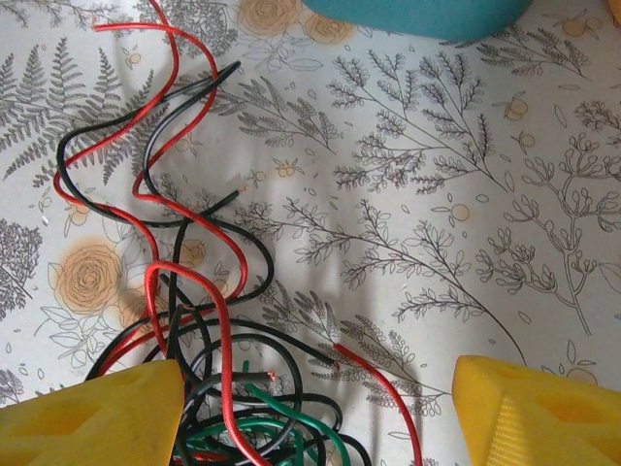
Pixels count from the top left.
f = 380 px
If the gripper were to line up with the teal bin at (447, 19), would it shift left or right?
Right

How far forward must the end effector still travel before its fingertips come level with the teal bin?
6.3in

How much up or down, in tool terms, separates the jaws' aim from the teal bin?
3.5in up

